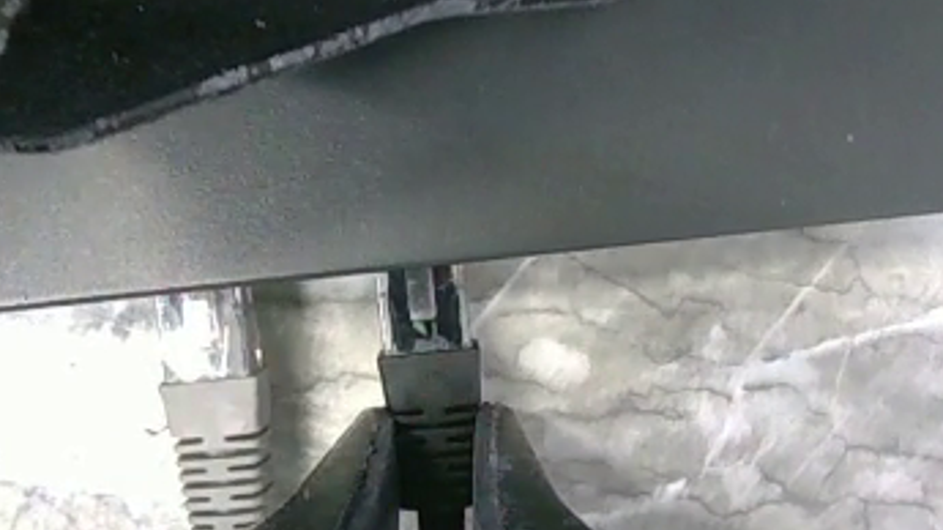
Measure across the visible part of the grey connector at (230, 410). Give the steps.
Physical span ≈ 1.5 cm
Opposite edges: (166, 424), (268, 403)
Span in pixels = √((268 - 166)² + (424 - 403)²) = 104 px
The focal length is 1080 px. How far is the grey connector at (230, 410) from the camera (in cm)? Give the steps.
Depth = focal length · physical span / span in pixels = 1080 · 1.5 / 104 = 15.6 cm
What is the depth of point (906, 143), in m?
0.13
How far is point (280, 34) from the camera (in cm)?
9.8
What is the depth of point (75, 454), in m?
0.16
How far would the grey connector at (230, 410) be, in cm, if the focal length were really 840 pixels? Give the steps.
Depth = focal length · physical span / span in pixels = 840 · 1.5 / 104 = 12.1 cm
